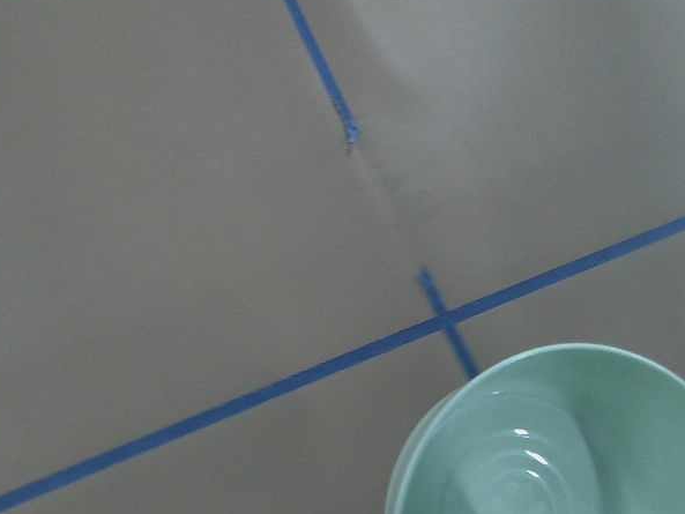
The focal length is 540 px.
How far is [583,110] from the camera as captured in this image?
1.415 ft

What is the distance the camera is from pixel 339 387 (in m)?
0.36

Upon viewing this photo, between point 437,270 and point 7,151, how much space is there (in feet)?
1.12

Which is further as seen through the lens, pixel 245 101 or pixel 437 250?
pixel 245 101

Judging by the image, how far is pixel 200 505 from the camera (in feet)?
1.12

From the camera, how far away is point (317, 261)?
0.39m

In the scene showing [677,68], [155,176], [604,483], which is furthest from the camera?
[677,68]

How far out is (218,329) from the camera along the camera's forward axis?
1.233 feet

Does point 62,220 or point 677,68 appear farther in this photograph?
point 677,68

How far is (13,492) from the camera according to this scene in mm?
344

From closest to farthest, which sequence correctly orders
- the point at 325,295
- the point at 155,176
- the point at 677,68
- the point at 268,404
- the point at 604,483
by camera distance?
the point at 604,483
the point at 268,404
the point at 325,295
the point at 155,176
the point at 677,68

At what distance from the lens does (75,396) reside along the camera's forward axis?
1.187ft

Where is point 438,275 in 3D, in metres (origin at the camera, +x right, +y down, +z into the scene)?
(0.070, 0.013, 0.388)

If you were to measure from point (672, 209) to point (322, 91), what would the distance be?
287 millimetres

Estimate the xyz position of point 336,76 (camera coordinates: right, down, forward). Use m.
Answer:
(-0.005, -0.147, 0.440)

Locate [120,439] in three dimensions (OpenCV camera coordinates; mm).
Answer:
(-145, 120, 354)

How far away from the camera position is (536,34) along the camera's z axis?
454mm

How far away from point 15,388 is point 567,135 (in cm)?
44.4

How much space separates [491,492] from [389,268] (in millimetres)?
196

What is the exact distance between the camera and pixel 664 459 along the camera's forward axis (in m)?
0.20

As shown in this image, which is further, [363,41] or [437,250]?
[363,41]

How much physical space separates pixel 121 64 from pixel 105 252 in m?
0.16

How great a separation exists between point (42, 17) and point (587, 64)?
1.503ft
